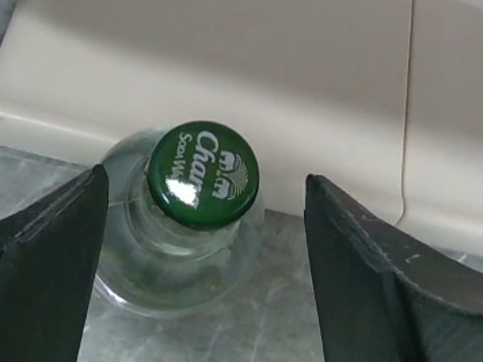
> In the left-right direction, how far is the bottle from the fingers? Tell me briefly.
Best guess: 0.2 in to the left.
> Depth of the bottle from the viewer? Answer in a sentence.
I'd estimate 5.5 in.
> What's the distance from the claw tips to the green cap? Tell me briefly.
About 1.0 in.
